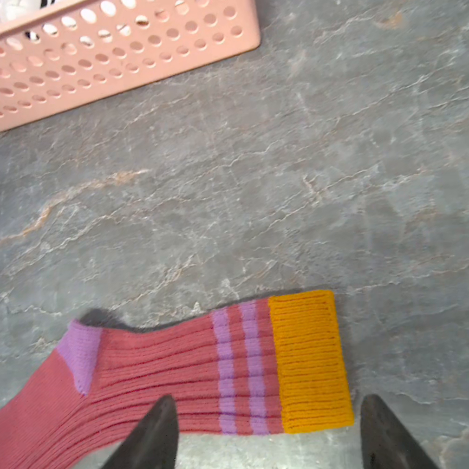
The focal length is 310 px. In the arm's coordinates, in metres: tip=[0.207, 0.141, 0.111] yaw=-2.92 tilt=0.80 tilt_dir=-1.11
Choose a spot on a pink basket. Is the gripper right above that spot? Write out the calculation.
Pink basket: pixel (157, 23)
Spot straight below the gripper: (304, 382)
Offset right in the image ≈ -0.092 m
Offset up in the image ≈ 0.220 m
Image right, in the arm's axes = (cos(yaw), sin(yaw)) = (cos(-2.92), sin(-2.92)) = (-0.976, -0.220)
Image up, in the arm's axes = (-sin(yaw), cos(yaw)) = (0.220, -0.976)
Move = offset right × image right + offset up × image up = -0.092 × (-0.976, -0.220) + 0.220 × (0.220, -0.976) = (0.138, -0.194) m
New position = tip + move = (0.207, 0.141) + (0.138, -0.194) = (0.345, -0.053) m
Length of the move = √(0.138² + (-0.194)²) = 0.238 m
Lined up (within 0.02 m)? 0.238 ≥ 0.02, so no
